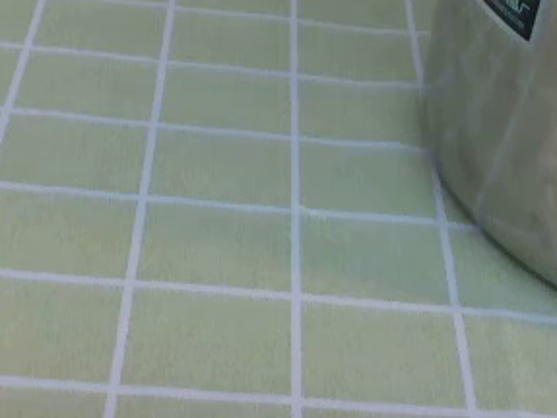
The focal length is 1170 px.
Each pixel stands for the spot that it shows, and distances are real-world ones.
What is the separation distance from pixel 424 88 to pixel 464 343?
0.375 feet

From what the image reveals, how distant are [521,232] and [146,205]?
0.406 feet

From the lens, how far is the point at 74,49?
46.5 centimetres

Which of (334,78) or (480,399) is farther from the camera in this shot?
(334,78)

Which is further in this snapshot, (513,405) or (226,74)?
(226,74)

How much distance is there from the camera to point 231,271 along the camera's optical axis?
37.0cm

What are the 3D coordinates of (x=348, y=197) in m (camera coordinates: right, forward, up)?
(0.024, 0.406, 0.004)

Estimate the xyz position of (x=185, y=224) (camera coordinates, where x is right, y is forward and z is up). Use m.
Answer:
(-0.030, 0.386, -0.005)

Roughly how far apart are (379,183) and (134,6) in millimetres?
146

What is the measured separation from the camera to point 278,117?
44.0cm

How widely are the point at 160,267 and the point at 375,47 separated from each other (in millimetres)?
167

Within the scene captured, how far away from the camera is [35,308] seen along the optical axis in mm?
350

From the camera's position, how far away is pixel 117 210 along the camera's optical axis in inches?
15.29

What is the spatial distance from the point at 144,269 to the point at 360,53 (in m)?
0.161

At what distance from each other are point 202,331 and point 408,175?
0.362 feet

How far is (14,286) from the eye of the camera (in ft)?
1.168

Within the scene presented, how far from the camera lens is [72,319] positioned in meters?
0.347

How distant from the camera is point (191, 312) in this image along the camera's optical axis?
35.4 cm

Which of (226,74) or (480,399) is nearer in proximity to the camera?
(480,399)

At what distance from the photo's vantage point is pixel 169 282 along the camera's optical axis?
363 millimetres

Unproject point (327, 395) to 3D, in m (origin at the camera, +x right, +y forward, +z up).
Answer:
(0.014, 0.332, -0.053)
